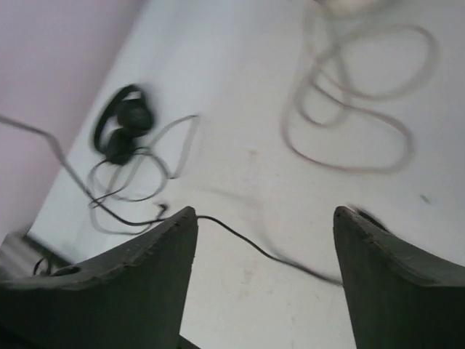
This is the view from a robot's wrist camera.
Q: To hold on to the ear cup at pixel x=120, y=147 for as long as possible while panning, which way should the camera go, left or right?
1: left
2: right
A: 1
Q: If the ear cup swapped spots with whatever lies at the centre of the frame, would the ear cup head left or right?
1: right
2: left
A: 1
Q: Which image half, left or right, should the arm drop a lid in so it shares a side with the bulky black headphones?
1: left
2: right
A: 1
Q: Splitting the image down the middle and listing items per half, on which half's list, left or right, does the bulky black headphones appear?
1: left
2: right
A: 1
